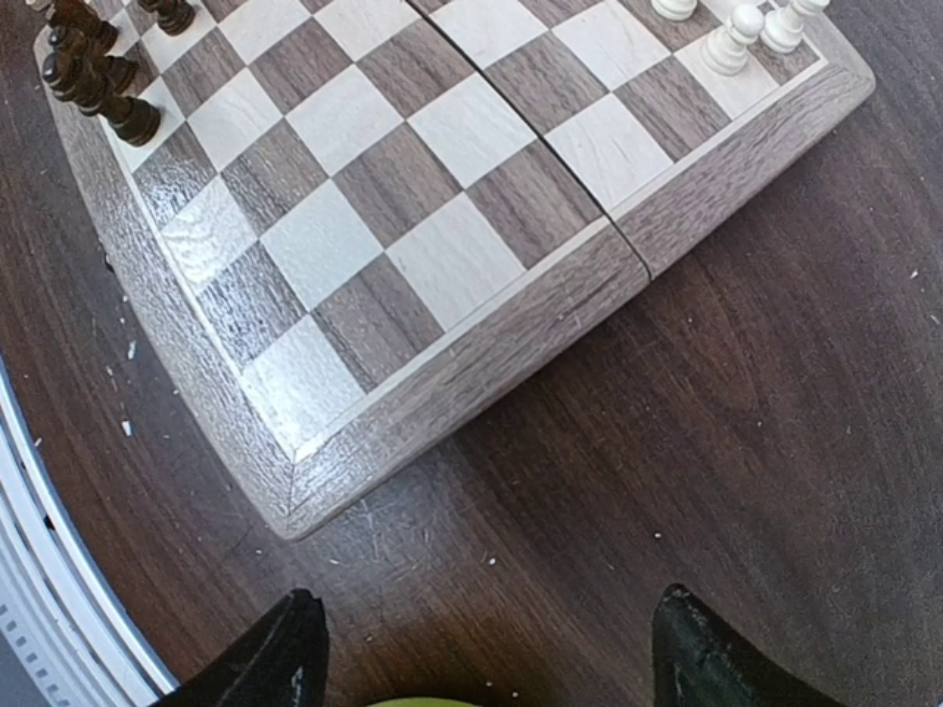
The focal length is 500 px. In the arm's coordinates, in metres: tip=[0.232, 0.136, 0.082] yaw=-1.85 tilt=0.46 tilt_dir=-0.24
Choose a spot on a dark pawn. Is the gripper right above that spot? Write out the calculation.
Dark pawn: at (115, 65)
Where the gripper would land: (491, 518)
Gap right in the picture ~ -0.144 m
Gap up in the picture ~ 0.173 m
Picture right, in the arm's axes = (cos(yaw), sin(yaw)) = (cos(-1.85), sin(-1.85)) = (-0.276, -0.961)
Picture up, in the arm's axes = (-sin(yaw), cos(yaw)) = (0.961, -0.276)
Move = gap right * picture right + gap up * picture up = -0.144 * (-0.276, -0.961) + 0.173 * (0.961, -0.276) = (0.206, 0.091) m
New position = tip + move = (0.232, 0.136) + (0.206, 0.091) = (0.438, 0.227) m
Length of the move = sqrt(0.206**2 + 0.091**2) = 0.225 m
Lined up (within 0.02 m)? 0.225 >= 0.02, so no
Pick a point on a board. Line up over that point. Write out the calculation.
Board: at (388, 199)
Where the gripper would land: (491, 518)
Gap right in the picture ~ -0.029 m
Gap up in the picture ~ 0.103 m
Picture right, in the arm's axes = (cos(yaw), sin(yaw)) = (cos(-1.85), sin(-1.85)) = (-0.276, -0.961)
Picture up, in the arm's axes = (-sin(yaw), cos(yaw)) = (0.961, -0.276)
Move = gap right * picture right + gap up * picture up = -0.029 * (-0.276, -0.961) + 0.103 * (0.961, -0.276) = (0.107, -0.001) m
New position = tip + move = (0.232, 0.136) + (0.107, -0.001) = (0.339, 0.135) m
Length of the move = sqrt(0.107**2 + (-0.001)**2) = 0.107 m
Lined up already (within 0.02 m)? 0.107 >= 0.02, so no
